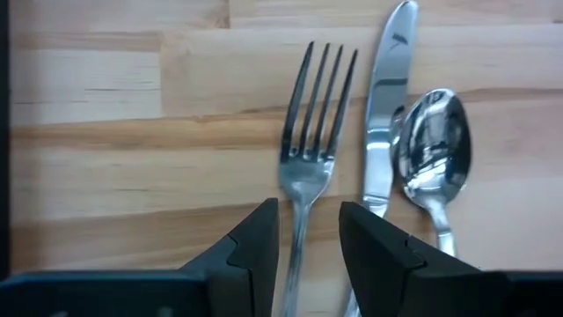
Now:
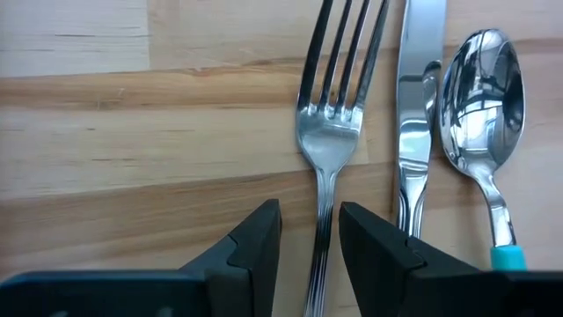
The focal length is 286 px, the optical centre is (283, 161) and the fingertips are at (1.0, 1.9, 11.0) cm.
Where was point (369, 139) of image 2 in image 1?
[340, 175]
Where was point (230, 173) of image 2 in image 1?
[224, 203]
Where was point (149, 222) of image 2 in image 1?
[159, 240]
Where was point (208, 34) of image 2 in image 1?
[209, 88]
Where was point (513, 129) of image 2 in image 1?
[461, 170]
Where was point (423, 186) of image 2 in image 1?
[383, 214]
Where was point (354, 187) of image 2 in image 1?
[325, 215]
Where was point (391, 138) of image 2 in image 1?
[359, 174]
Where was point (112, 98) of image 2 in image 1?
[132, 140]
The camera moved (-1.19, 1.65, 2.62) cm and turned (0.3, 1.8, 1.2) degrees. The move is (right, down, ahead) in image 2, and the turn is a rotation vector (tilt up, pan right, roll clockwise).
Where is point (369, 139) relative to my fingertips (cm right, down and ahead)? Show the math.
In image 1: (340, 175)
Lens distortion: small
Without the rotation = (340, 175) rotated by (-0.3, -1.8, -1.2) degrees = (331, 175)
Parallax in x = 331 − 369 = -38 px
Pixels from centre = 331 − 283 = 48 px
Depth = (focal length × move right − pixels from centre × move ahead) / parallax = (286 × (-1.19) − 48 × 2.62) / (-38) = (-340.34 − 125.76) / (-38) = -466.1 / (-38) = 12.3 cm
Right of the camera = (x − centre x) × depth / focal length = (369 − 283) × 12.3 / 286 = 3.7 cm
Down from the camera = (y − centre y) × depth / focal length = (139 − 161) × 12.3 / 286 = -0.9 cm
Offset = (right, down, depth) − fingertips = (3.7, -0.9, 12.3) − (1.0, 1.9, 11.0) = (2.7, -2.8, 1.3) cm
Is that point where the fingertips would close? no
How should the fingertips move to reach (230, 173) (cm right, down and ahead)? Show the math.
In image 1: (224, 203)
Lens distortion: small
Without the rotation = (224, 203) rotated by (-0.3, -1.8, -1.2) degrees = (215, 206)
Parallax in y = 206 − 173 = 33 px
Pixels from centre = 206 − 161 = 45 px
Depth = (focal length × move down − pixels from centre × move ahead) / parallax = (286 × 1.65 − 45 × 2.62) / 33 = (471.9 − 117.9) / 33 = 354 / 33 = 10.7 cm
Right of the camera = (x − centre x) × depth / focal length = (230 − 283) × 10.7 / 286 = -2.0 cm
Down from the camera = (y − centre y) × depth / focal length = (173 − 161) × 10.7 / 286 = 0.4 cm
Offset = (right, down, depth) − fingertips = (-2.0, 0.4, 10.7) − (1.0, 1.9, 11.0) = (-3.0, -1.5, -0.3) cm
Is that point where the fingertips would close? maybe
